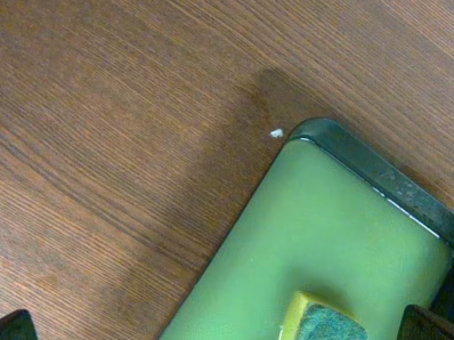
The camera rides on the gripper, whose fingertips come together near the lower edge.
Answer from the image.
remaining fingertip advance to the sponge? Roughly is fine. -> Still 117 mm.
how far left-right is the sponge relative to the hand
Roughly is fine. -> About 73 mm right.
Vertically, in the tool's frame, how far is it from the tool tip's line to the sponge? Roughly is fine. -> 128 mm down relative to the gripper axis.
